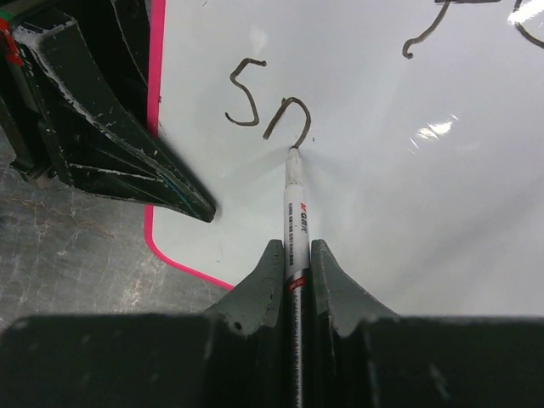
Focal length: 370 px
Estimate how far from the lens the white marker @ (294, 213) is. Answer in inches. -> ~5.8 inches
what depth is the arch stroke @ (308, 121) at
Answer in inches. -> ~6.8 inches
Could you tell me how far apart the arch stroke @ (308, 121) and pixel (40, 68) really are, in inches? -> ~4.4 inches
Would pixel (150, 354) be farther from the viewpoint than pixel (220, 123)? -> no
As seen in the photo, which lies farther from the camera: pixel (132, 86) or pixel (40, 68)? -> pixel (132, 86)
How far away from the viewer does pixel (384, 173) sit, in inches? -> ~6.9 inches
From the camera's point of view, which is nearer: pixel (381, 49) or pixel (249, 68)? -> pixel (381, 49)
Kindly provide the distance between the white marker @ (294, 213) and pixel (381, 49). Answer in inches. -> ~2.9 inches
